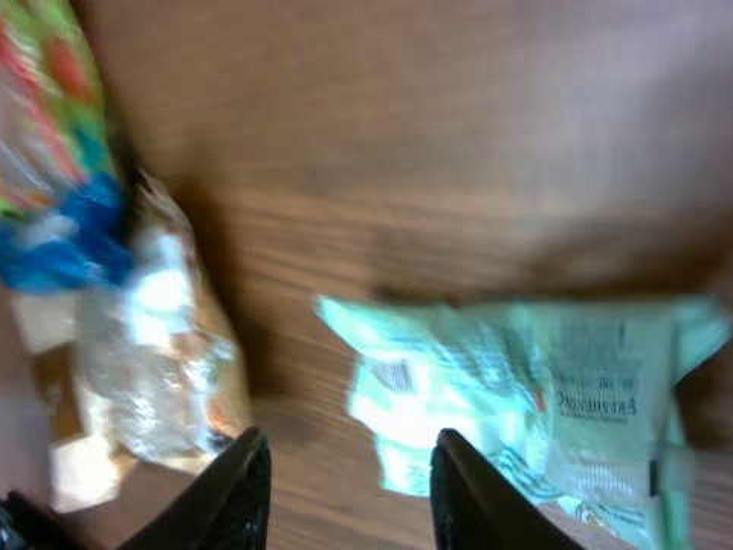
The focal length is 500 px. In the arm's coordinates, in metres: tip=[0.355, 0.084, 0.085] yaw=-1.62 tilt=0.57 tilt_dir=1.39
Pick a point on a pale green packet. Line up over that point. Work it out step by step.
Pale green packet: pixel (541, 375)
Where the gripper would land: (480, 310)
Gap right in the picture ≈ 0.023 m
Gap up in the picture ≈ -0.010 m
Picture right, in the arm's axes = (cos(yaw), sin(yaw)) = (cos(-1.62), sin(-1.62)) = (-0.049, -0.999)
Picture up, in the arm's axes = (-sin(yaw), cos(yaw)) = (0.999, -0.049)
Move = gap right · picture right + gap up · picture up = 0.023 · (-0.049, -0.999) + (-0.010) · (0.999, -0.049) = (-0.011, -0.022) m
Goal = tip + move = (0.355, 0.084) + (-0.011, -0.022) = (0.344, 0.062) m
Distance to move = √((-0.011)² + (-0.022)²) = 0.025 m
Lined up to begin with (within 0.02 m)? 0.025 ≥ 0.02, so no
